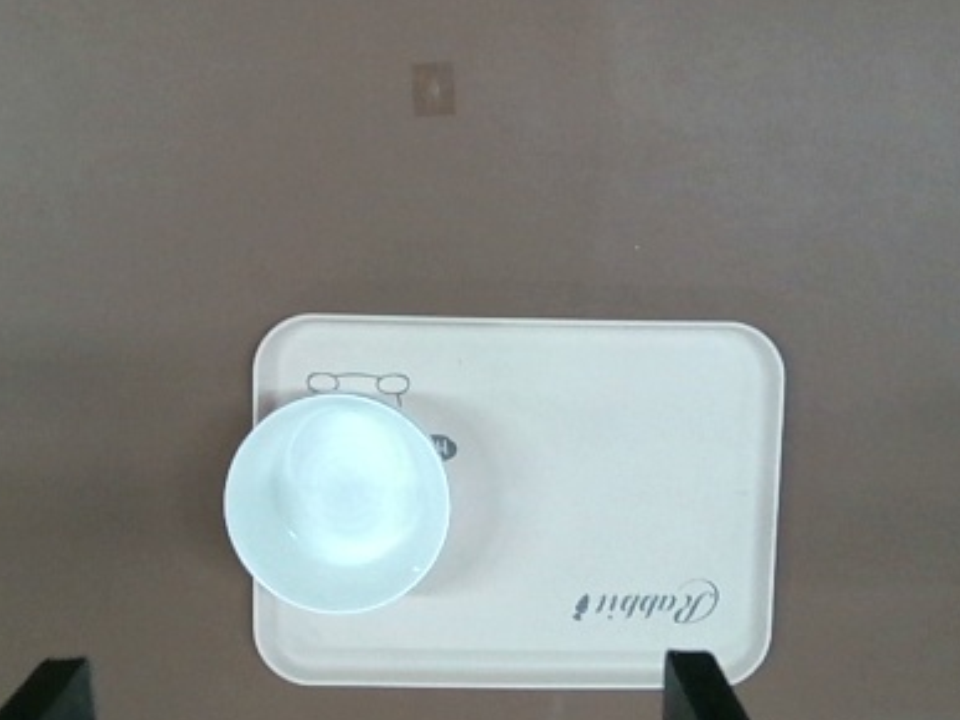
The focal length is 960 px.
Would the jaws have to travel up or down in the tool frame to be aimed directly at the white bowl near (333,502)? Go down.
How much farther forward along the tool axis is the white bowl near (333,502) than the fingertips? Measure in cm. The white bowl near (333,502): 38.1 centimetres.
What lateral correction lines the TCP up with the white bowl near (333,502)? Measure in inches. Looks like 2.1 inches to the left.
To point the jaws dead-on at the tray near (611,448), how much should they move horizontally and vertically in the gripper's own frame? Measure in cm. The gripper should go 10.8 centimetres to the right and 5.5 centimetres down.
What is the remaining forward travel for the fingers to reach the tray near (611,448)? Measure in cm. 39.8 centimetres in the pointing direction.
